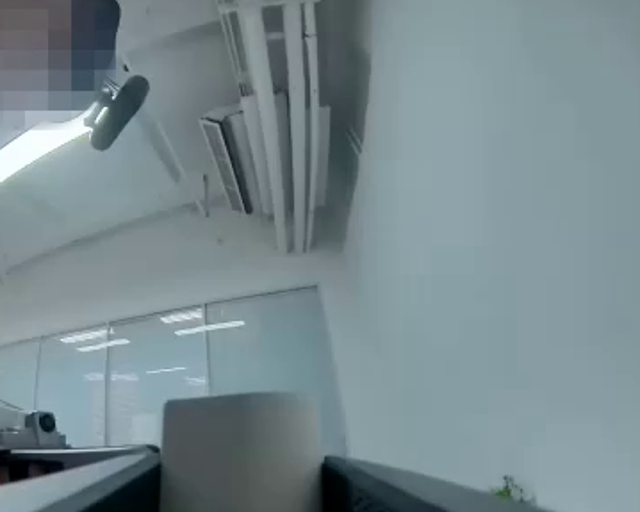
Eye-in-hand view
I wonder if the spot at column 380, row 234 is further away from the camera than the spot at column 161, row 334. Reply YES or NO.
NO.

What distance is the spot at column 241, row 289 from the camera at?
Approximately 2.30 m.

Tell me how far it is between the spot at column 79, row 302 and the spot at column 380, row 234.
Approximately 2.93 m.

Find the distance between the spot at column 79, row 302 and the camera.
Approximately 2.11 m.

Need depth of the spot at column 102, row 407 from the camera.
Approximately 1.63 m.

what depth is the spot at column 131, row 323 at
Approximately 2.07 m.

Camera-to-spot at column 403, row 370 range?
Approximately 1.46 m.

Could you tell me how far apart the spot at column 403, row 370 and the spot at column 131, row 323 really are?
Approximately 2.34 m.

